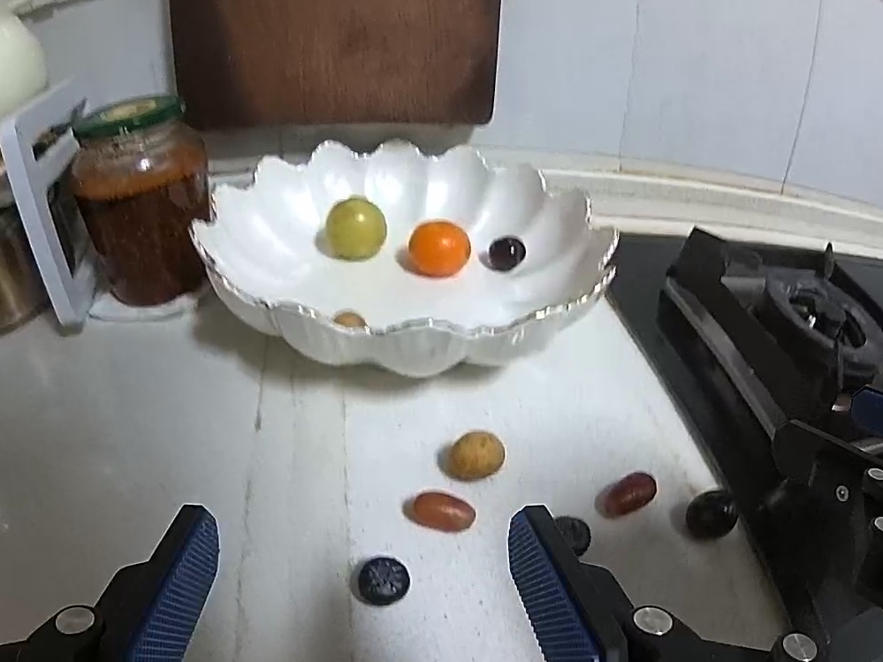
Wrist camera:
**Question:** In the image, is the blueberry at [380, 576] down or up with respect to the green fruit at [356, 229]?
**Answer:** Down.

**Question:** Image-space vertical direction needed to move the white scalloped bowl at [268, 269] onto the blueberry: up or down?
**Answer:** Down.

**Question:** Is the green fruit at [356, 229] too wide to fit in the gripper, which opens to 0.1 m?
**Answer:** No.

